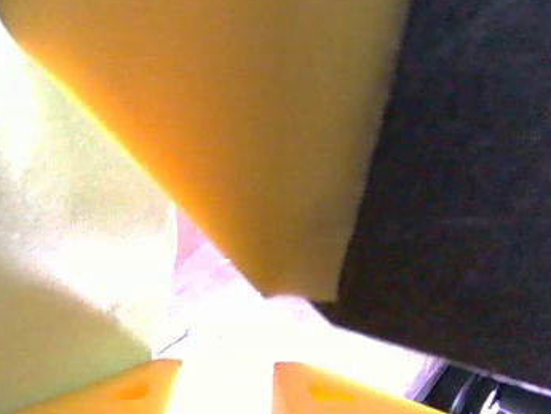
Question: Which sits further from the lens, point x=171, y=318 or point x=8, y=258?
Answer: Point x=171, y=318 is the more distant one.

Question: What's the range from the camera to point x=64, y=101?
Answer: Looks like 2.6 in.

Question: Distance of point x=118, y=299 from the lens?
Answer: 3.3 in or so.

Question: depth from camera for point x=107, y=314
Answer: Roughly 3.3 in from the viewpoint.

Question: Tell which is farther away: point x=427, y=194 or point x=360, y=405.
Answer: Point x=360, y=405 is deeper.

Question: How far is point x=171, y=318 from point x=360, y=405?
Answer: Close to 1.3 in.

